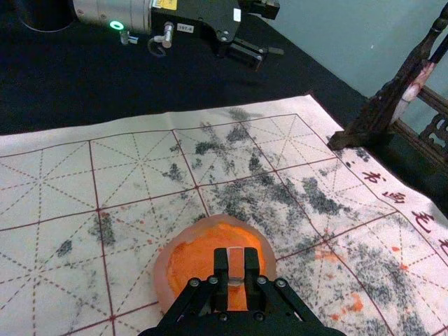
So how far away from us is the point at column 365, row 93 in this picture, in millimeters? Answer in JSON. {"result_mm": 490}
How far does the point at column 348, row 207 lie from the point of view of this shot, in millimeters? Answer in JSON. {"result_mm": 303}
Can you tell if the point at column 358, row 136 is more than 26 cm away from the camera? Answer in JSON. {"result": true}
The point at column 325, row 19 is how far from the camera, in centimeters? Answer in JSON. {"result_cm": 54.9}
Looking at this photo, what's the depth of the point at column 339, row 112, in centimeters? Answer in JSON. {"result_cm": 44.1}
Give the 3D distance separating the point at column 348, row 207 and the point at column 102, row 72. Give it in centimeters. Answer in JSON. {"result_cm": 40.0}
